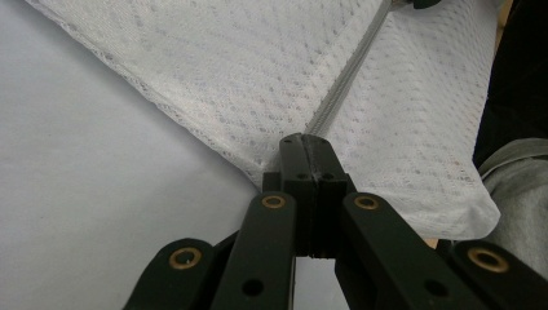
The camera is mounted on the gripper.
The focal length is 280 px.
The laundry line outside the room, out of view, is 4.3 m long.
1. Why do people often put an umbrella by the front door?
So it's easy to grab on the way out if it's raining.
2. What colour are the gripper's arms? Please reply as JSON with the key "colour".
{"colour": "black"}
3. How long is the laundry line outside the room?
4.3 m
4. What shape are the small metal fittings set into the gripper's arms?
Round, like rings
5. Estimate depth: the spot at pixel [517, 187]. Answer in cm.
It's roughly 23.3 centimetres from the lens.
6. Can you tell if the zipper tape at pixel [345, 80] is more than 30 centimetres away from the camera?
no
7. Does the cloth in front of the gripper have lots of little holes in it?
Yes, the cloth is a mesh with many little holes.
